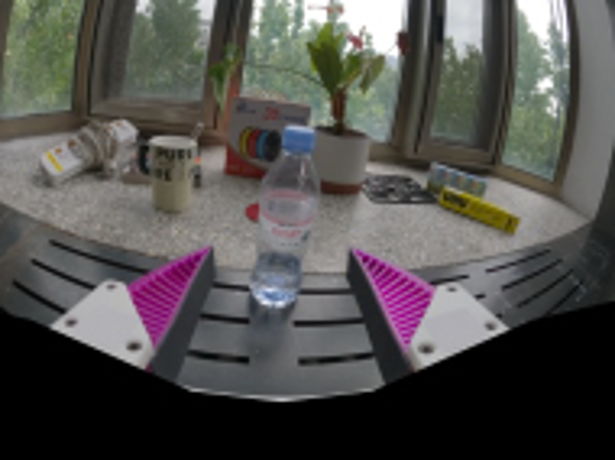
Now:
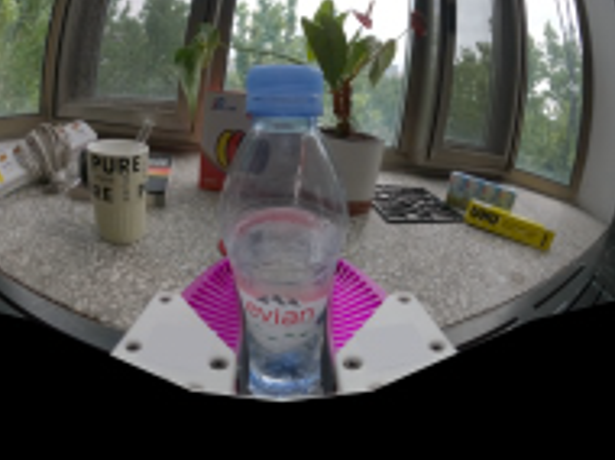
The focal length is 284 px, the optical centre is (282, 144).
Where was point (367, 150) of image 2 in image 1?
[356, 145]
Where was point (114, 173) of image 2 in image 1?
[175, 160]
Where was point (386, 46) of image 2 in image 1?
[376, 61]
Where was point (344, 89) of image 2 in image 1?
[340, 96]
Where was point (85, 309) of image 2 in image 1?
[157, 253]
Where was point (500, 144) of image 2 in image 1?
[486, 141]
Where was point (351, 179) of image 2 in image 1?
[343, 167]
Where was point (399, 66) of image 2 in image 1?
[392, 71]
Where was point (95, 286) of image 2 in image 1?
[161, 239]
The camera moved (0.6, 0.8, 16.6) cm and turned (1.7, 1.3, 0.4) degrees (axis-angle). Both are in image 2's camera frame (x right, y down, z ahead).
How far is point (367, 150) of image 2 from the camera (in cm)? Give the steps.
In image 1: (356, 145)
Lens distortion: small
With the camera's turn undone = (356, 145) rotated by (-1.7, -1.3, -0.4) degrees = (349, 153)
Shift in x = 349 - 367 = -18 px
Pixels from centre = 349 - 282 = 67 px
Depth = (focal length · move right - pixels from centre · move ahead) / shift = (284 · 0.6 - 67 · 16.6) / (-18) = (170.4 - 1112.2) / (-18) = -941.8 / (-18) = 52.3 cm
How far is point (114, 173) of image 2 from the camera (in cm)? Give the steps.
In image 1: (175, 160)
Lens distortion: too large to triangulate
Depth by eye ≈ 30.2 cm
